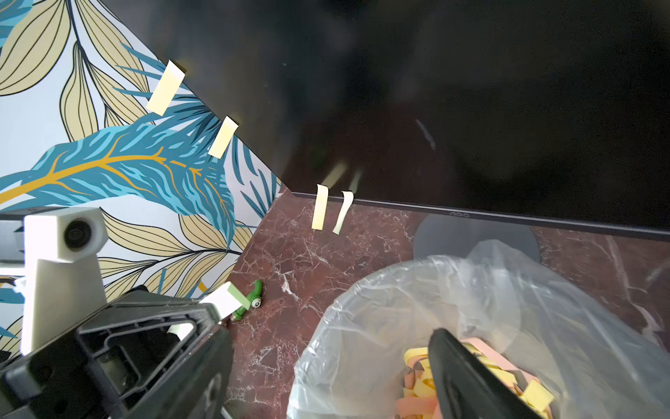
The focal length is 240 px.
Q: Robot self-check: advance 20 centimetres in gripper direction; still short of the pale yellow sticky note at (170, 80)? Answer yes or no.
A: Yes.
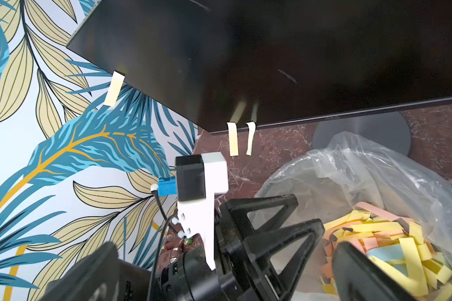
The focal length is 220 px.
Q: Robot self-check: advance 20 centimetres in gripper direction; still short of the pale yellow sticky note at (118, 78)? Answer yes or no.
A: Yes.
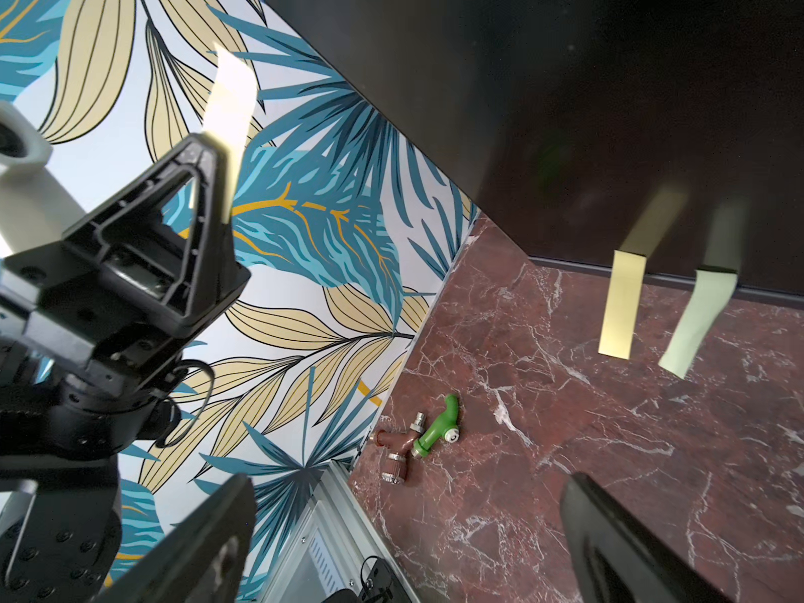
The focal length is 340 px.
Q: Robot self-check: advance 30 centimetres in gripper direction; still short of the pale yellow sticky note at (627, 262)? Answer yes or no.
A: No.
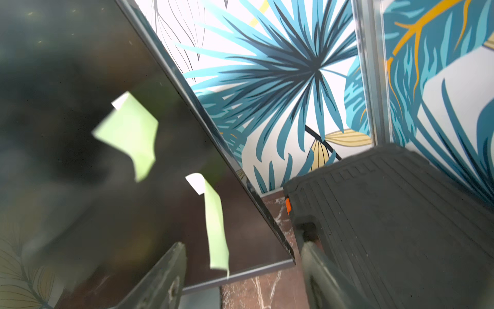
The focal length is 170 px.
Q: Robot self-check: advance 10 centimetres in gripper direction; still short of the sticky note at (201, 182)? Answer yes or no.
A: No.
